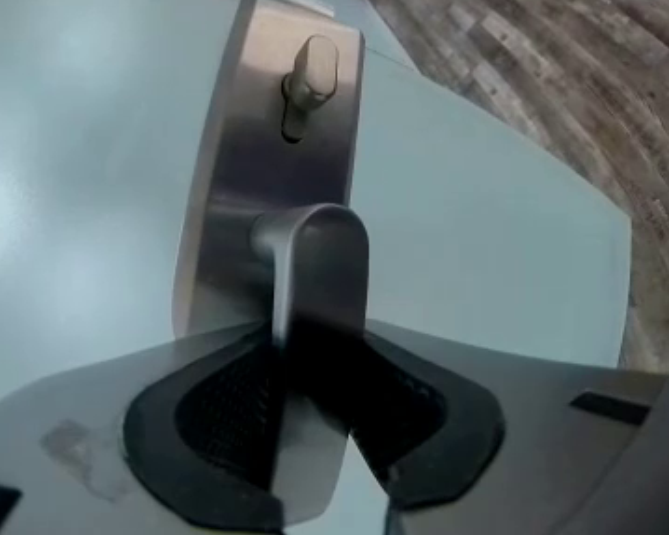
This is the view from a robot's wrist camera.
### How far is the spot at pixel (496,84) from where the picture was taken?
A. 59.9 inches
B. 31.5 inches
B. 31.5 inches

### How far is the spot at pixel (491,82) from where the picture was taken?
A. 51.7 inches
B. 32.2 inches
B. 32.2 inches

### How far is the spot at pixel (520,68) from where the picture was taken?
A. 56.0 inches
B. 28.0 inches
B. 28.0 inches

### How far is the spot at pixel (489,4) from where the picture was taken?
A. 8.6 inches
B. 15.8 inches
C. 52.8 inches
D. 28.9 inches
D. 28.9 inches

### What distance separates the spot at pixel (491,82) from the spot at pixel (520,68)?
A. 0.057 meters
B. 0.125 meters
B. 0.125 meters

